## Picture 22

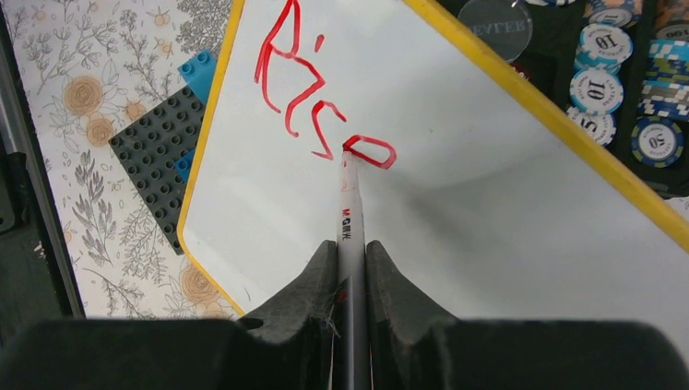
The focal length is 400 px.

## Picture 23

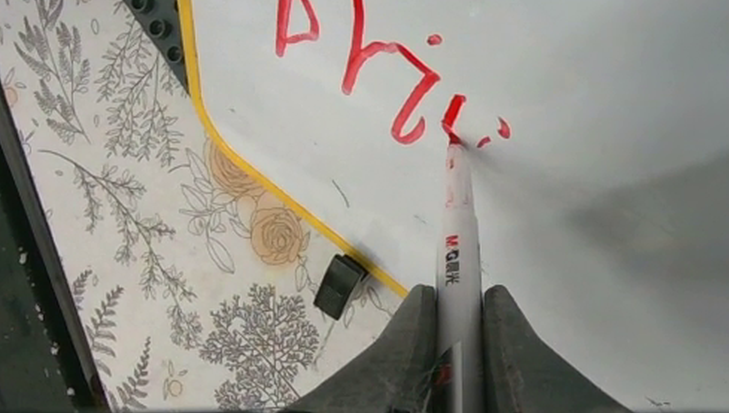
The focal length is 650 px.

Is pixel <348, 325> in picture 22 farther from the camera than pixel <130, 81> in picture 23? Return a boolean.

False

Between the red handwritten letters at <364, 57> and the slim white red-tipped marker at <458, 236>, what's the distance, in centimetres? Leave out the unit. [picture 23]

7.1

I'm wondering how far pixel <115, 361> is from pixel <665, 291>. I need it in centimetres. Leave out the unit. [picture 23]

27.1

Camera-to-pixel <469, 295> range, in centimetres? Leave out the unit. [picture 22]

18.0

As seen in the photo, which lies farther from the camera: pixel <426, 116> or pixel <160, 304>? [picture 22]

pixel <160, 304>

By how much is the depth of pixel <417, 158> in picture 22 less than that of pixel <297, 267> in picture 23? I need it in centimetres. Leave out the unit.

14.0

